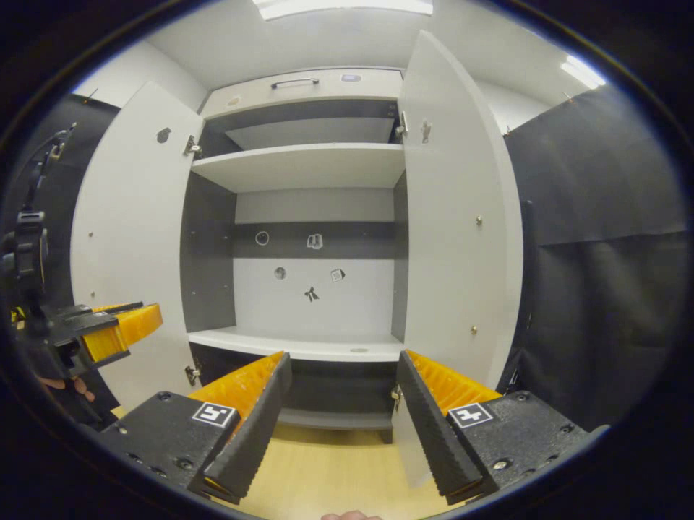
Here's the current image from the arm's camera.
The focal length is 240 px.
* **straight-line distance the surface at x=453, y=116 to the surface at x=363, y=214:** 516 mm.
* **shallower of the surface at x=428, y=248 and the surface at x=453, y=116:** The surface at x=453, y=116.
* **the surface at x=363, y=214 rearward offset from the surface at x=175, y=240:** 293 mm.
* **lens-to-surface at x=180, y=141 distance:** 341 mm.
